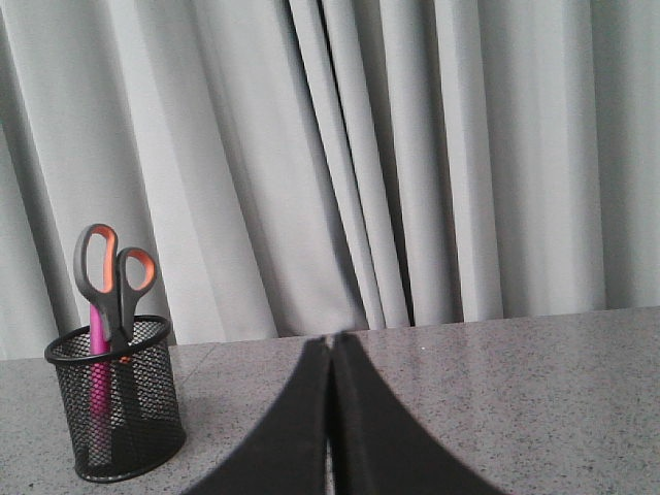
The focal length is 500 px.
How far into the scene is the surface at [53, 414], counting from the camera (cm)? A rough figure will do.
It's roughly 49cm from the lens.
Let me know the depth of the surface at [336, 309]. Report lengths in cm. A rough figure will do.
The surface at [336, 309] sits about 64cm away.
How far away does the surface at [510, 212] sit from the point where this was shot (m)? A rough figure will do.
Maybe 0.61m.
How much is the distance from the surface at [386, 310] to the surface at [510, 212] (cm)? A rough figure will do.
Just about 19cm.
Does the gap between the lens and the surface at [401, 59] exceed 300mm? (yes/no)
Yes.
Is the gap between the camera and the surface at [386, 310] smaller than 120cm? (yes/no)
Yes.
